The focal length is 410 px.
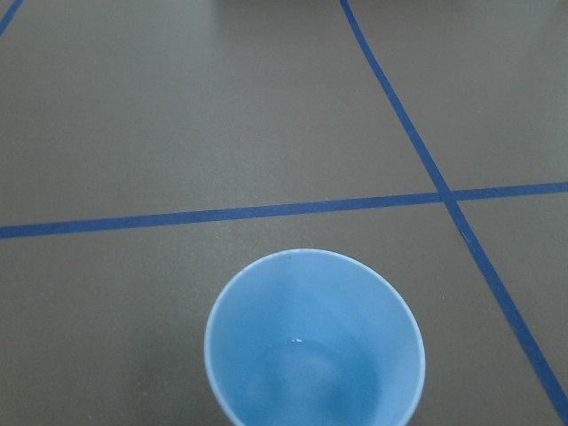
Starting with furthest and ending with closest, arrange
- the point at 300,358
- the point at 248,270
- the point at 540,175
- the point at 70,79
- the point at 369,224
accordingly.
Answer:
the point at 70,79 → the point at 540,175 → the point at 369,224 → the point at 300,358 → the point at 248,270

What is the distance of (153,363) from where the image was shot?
220 millimetres

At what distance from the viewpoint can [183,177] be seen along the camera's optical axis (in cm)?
31.2

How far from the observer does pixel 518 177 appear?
0.333 metres

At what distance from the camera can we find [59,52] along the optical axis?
0.418 m

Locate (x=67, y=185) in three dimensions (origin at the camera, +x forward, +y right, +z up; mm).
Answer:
(301, -159, 19)

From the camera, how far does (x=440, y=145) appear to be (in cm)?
35.5

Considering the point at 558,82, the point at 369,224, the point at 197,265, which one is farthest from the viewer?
the point at 558,82

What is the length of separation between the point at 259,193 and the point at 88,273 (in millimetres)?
127

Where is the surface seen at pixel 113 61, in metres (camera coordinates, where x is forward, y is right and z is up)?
(0.412, -0.172, 0.151)

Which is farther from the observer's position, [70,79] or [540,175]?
[70,79]

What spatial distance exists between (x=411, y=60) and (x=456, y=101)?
0.079 m

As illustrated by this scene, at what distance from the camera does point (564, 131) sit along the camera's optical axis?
14.84 inches

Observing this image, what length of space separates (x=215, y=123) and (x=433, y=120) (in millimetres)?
199

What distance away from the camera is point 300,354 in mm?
215

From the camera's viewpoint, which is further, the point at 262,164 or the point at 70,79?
the point at 70,79

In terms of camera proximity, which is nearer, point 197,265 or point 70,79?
point 197,265

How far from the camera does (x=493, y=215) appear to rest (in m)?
0.305

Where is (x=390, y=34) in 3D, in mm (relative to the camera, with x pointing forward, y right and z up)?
(483, 126, 210)

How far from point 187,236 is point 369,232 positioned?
126 millimetres

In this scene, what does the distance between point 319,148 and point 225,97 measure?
0.108m

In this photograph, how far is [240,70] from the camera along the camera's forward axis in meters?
0.414

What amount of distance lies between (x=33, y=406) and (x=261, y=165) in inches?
8.29
